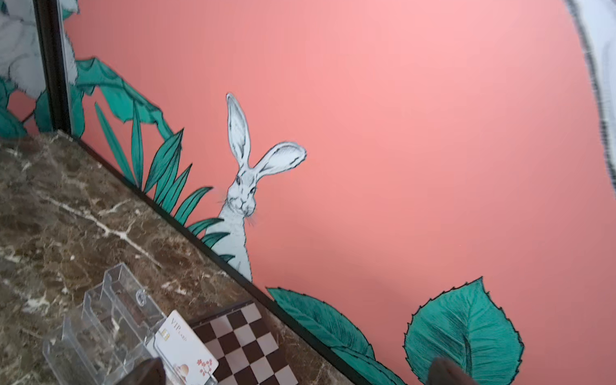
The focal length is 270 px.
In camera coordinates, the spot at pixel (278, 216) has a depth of 48.5cm.
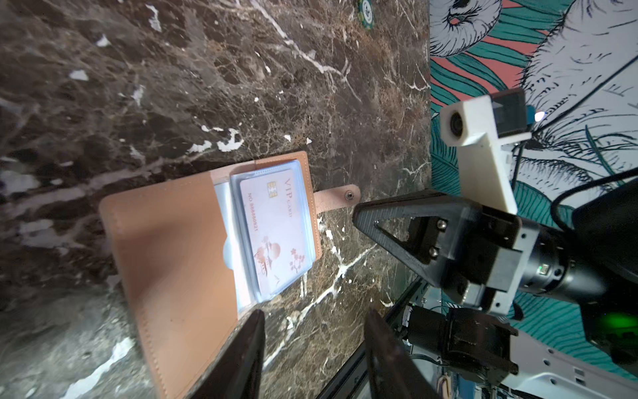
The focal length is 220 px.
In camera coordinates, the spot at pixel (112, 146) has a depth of 11.5cm.
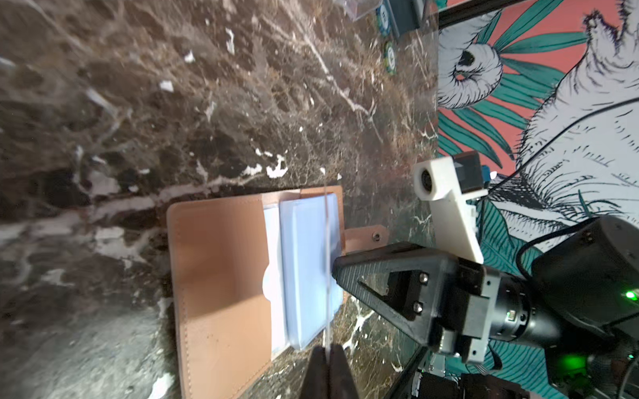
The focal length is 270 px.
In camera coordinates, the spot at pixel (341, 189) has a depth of 24.7cm.
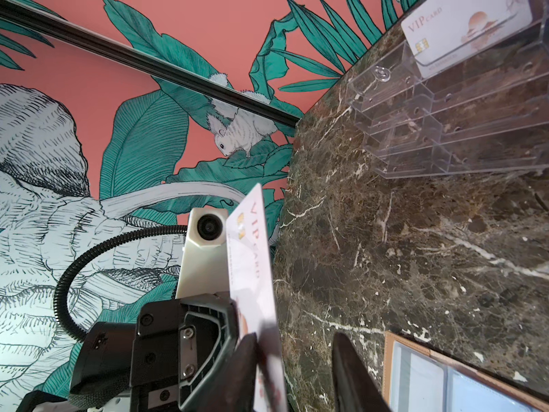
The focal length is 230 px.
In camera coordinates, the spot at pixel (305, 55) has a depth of 57.1cm.
